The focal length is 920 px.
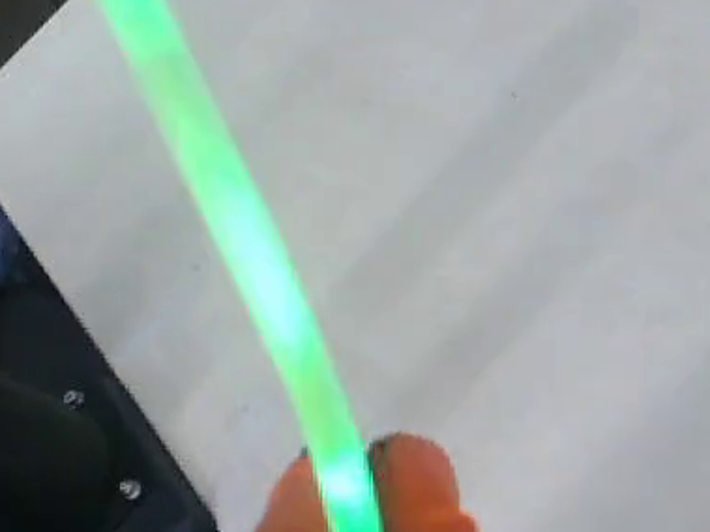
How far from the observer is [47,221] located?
62.7 cm

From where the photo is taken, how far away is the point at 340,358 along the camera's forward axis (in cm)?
41.8

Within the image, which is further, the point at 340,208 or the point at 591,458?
the point at 340,208

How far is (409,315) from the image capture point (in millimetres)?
408

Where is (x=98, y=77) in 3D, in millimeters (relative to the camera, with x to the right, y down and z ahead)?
(-191, -140, 692)

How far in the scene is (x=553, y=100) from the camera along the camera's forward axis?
0.425m

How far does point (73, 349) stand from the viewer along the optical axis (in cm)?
57.0

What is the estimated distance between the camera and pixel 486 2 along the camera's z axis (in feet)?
1.590

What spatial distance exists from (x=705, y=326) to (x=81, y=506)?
0.274 meters

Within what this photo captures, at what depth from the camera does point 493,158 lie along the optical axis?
0.427 m

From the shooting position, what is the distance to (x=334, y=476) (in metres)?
0.100

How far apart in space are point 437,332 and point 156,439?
15.6 centimetres

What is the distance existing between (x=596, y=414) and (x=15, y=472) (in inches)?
9.33

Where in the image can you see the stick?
(238, 231)

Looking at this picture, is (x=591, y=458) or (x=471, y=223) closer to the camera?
(x=591, y=458)

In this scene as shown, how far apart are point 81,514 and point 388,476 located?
347 millimetres

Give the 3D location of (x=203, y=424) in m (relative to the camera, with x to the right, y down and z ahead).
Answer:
(-0.073, 0.076, 0.446)

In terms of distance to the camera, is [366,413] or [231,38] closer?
[366,413]
